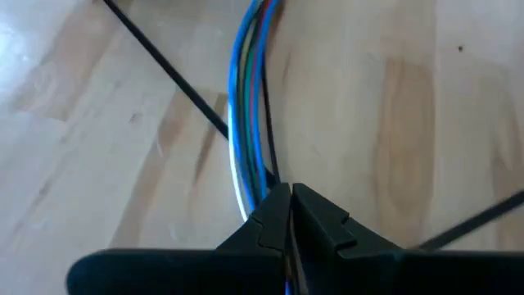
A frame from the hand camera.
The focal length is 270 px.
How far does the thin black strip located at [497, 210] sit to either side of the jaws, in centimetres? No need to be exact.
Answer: 10 centimetres right
